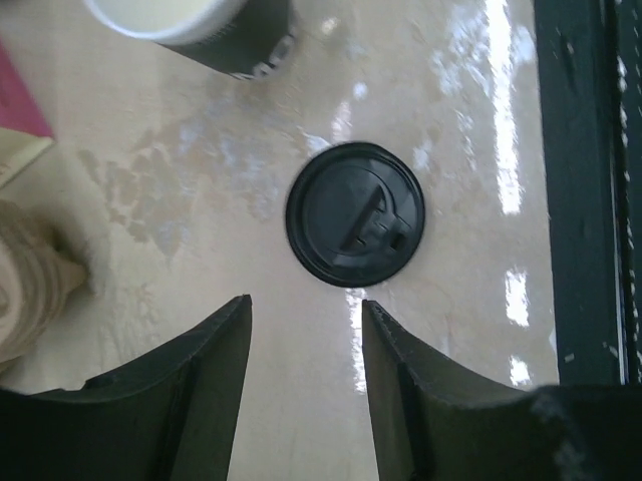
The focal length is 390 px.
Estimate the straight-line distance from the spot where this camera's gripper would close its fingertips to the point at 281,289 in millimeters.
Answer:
137

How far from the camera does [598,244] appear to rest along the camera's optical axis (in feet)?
0.773

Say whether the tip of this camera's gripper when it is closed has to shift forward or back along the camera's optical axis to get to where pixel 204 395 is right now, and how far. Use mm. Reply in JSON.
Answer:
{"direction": "back", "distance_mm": 60}

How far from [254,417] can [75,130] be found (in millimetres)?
268

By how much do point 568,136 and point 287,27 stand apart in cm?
18.2

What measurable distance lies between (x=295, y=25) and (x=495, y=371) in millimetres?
262

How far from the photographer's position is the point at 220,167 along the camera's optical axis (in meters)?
0.286

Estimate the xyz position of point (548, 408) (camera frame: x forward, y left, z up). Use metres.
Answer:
(0.034, -0.020, -0.015)

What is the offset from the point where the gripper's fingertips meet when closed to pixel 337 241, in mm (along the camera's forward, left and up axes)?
(117, -15, 26)

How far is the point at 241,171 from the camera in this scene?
0.927 feet

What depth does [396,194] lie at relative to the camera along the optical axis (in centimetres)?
25.5

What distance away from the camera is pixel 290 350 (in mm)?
286

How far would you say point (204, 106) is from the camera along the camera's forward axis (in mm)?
285

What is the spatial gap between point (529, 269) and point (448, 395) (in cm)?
21.0

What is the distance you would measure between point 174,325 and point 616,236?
1.022 feet

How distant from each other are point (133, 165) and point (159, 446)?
28.3cm

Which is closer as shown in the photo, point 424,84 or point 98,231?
point 424,84

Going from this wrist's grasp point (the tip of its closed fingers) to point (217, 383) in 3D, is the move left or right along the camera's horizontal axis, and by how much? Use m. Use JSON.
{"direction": "left", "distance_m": 0.020}

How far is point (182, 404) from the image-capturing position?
0.245 ft

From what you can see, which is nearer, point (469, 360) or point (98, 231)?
point (469, 360)

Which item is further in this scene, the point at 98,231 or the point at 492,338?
the point at 98,231

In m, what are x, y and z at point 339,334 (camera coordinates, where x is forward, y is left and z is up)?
(0.276, -0.009, -0.064)

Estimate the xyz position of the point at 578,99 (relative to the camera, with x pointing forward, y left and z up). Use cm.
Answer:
(23.2, -15.0, 8.6)

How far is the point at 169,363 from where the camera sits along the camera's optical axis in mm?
85

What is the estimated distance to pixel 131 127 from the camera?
0.983ft
